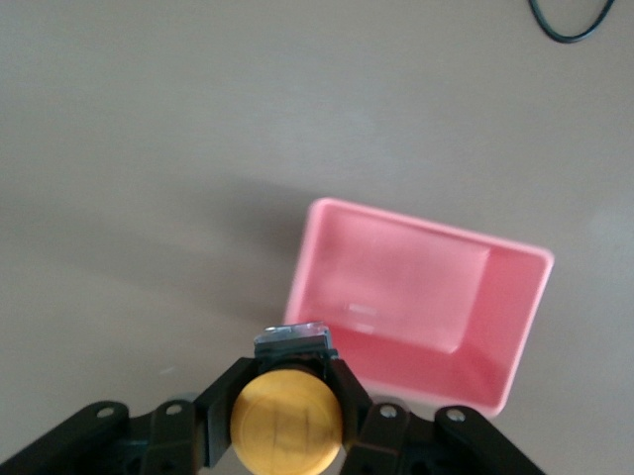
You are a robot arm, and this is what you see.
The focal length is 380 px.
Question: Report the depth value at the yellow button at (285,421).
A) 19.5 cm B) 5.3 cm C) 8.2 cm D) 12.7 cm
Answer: D) 12.7 cm

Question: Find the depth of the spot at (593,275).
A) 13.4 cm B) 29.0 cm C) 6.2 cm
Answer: B) 29.0 cm

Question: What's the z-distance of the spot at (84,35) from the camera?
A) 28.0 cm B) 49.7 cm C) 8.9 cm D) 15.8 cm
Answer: A) 28.0 cm

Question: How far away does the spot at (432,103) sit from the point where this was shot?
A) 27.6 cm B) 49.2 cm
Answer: A) 27.6 cm

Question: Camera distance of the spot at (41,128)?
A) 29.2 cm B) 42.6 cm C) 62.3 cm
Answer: A) 29.2 cm

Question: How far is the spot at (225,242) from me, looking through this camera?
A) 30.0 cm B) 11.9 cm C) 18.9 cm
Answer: A) 30.0 cm

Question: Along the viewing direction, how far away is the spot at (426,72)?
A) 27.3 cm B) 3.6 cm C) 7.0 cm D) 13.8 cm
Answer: A) 27.3 cm

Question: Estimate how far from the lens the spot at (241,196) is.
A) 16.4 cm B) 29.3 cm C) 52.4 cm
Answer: B) 29.3 cm

